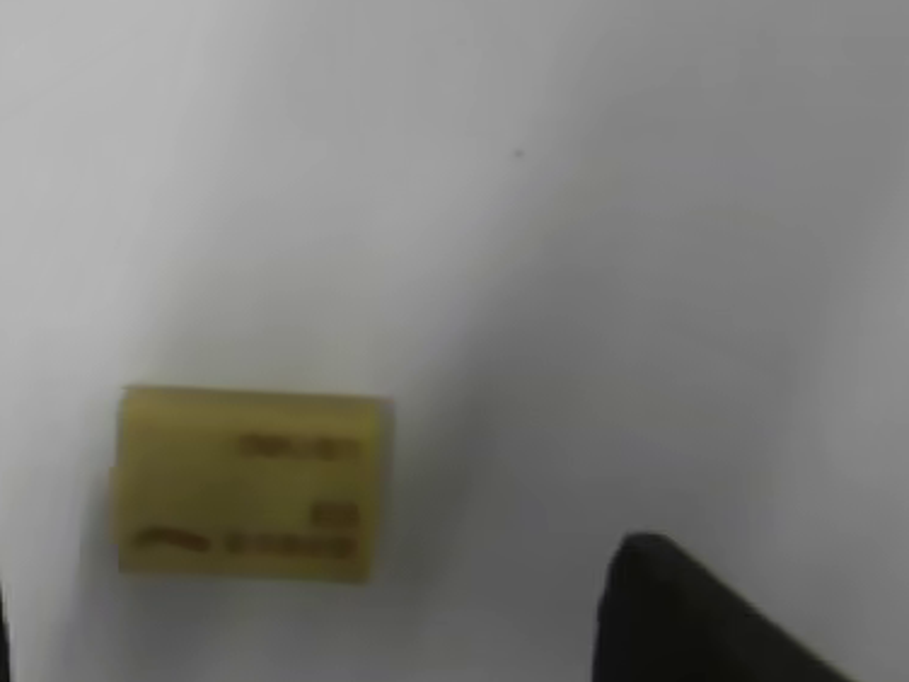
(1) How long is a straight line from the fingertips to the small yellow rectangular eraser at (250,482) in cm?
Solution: ~2.5 cm
